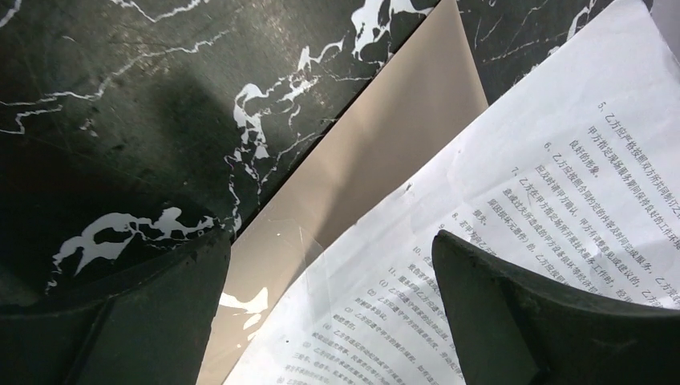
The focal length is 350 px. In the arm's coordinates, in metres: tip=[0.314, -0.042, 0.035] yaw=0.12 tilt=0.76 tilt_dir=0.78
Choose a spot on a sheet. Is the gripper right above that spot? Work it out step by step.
Sheet: at (551, 184)
Going straight down, the gripper lands at: (296, 214)
Gap right in the picture ≈ 0.104 m
Gap up in the picture ≈ 0.013 m
Picture right, in the arm's axes = (cos(yaw), sin(yaw)) = (cos(0.12), sin(0.12)) = (0.993, 0.120)
Picture up, in the arm's axes = (-sin(yaw), cos(yaw)) = (-0.120, 0.993)
Move = gap right × picture right + gap up × picture up = 0.104 × (0.993, 0.120) + 0.013 × (-0.120, 0.993) = (0.102, 0.025) m
Goal = tip + move = (0.314, -0.042) + (0.102, 0.025) = (0.416, -0.017) m
Length of the move = √(0.102² + 0.025²) = 0.105 m
Lined up (within 0.02 m)? 0.105 ≥ 0.02, so no
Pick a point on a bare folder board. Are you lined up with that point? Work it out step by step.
Bare folder board: at (421, 100)
Going straight down, the gripper lands at: (296, 214)
Gap right in the picture ≈ 0.085 m
Gap up in the picture ≈ 0.045 m
Picture right, in the arm's axes = (cos(yaw), sin(yaw)) = (cos(0.12), sin(0.12)) = (0.993, 0.120)
Picture up, in the arm's axes = (-sin(yaw), cos(yaw)) = (-0.120, 0.993)
Move = gap right × picture right + gap up × picture up = 0.085 × (0.993, 0.120) + 0.045 × (-0.120, 0.993) = (0.079, 0.055) m
Goal = tip + move = (0.314, -0.042) + (0.079, 0.055) = (0.393, 0.013) m
Length of the move = √(0.079² + 0.055²) = 0.096 m
Lined up (within 0.02 m)? 0.096 ≥ 0.02, so no
